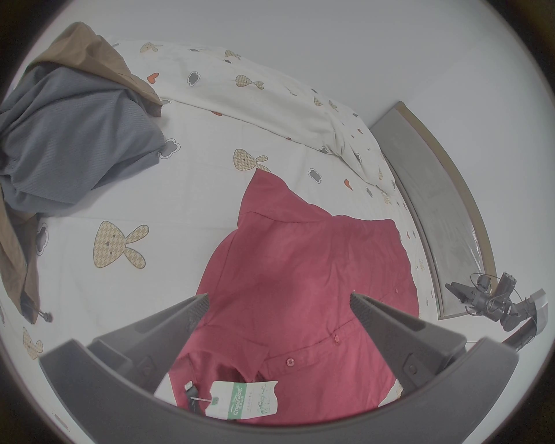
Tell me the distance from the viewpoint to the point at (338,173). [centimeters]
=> around 44.9cm
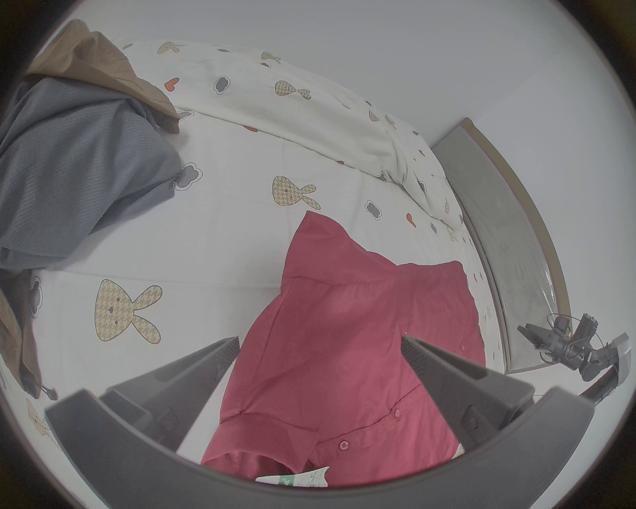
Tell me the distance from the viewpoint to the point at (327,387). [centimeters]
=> around 16.1cm
